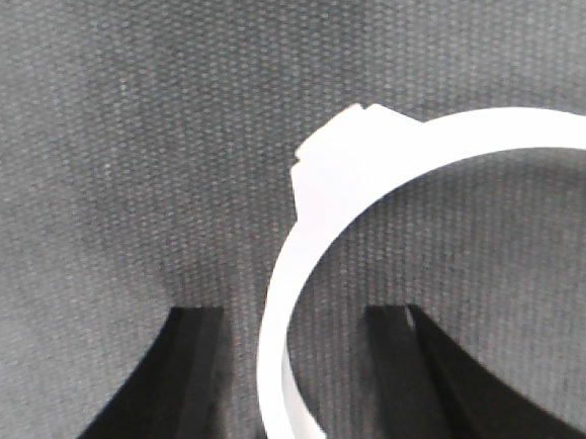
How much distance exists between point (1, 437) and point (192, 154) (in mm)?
94

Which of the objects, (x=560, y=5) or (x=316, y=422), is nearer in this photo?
(x=560, y=5)

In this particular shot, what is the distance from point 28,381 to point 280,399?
0.065 m

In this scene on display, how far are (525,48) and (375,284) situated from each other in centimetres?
6.0

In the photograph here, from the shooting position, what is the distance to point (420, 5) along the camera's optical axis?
0.101 metres

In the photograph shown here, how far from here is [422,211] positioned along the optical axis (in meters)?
0.114

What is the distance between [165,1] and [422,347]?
0.085 metres

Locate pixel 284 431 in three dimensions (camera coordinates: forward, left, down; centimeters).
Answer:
(12.4, 0.2, 5.2)

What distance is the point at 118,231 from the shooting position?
4.60 inches

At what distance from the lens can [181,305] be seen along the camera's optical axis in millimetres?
122

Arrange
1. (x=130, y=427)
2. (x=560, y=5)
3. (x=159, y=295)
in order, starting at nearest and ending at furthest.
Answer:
(x=130, y=427), (x=560, y=5), (x=159, y=295)

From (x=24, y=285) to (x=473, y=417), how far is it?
10.3 cm

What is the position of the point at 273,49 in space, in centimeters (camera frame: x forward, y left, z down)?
(10.4, 0.4, -3.6)

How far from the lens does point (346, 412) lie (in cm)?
13.0

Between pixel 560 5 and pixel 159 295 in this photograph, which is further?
pixel 159 295

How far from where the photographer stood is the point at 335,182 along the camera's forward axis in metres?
0.108

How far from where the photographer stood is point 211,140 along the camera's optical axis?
110mm

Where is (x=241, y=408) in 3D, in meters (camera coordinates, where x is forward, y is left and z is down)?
(0.130, 0.013, 0.048)

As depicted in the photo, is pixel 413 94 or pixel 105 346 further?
pixel 105 346

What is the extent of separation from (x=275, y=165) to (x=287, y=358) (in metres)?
0.048

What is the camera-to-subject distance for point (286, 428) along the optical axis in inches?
4.88

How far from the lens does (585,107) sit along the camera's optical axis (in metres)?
0.106

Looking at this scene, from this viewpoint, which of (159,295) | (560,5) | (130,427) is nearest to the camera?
(130,427)
